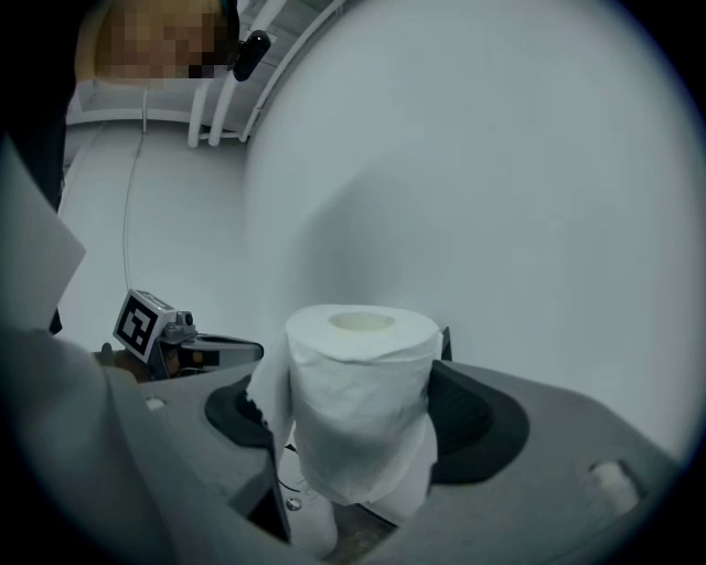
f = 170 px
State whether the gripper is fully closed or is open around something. Open around something
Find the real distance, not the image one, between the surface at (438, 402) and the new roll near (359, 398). Approx. 41 mm
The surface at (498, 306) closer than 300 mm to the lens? Yes
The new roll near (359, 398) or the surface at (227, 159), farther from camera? The surface at (227, 159)
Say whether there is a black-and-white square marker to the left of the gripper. Yes, there is a black-and-white square marker on the left.
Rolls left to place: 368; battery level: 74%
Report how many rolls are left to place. There are 368 rolls left to place.
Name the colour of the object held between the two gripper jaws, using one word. White
